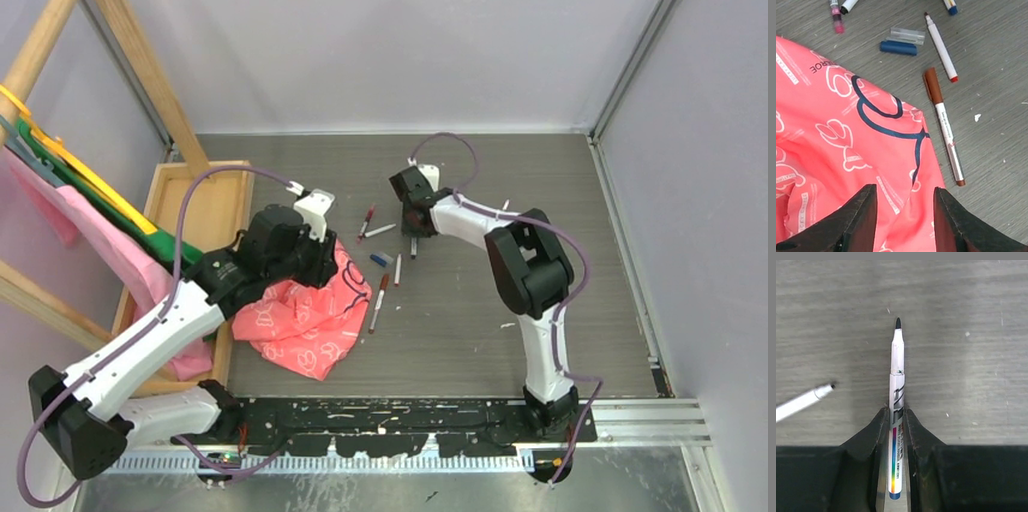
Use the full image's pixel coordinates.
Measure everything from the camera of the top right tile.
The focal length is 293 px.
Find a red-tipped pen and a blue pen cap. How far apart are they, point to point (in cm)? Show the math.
Red-tipped pen: pixel (941, 46), depth ≈ 33.8 cm
Blue pen cap: pixel (897, 48), depth ≈ 33.0 cm
Offset across the image ≈ 5.0 cm
Depth offset = 33.8 − 33.0 = 0.8 cm
Straight-line distance = √(offset across the image² + depth offset²) = √(5.0² + 0.8²) = 5.1 cm
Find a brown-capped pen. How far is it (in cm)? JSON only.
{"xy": [944, 126], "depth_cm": 33.7}
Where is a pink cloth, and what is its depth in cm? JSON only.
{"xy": [781, 127], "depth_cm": 26.5}
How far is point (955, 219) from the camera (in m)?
0.098
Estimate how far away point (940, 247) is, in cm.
11.6
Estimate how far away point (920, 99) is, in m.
0.343
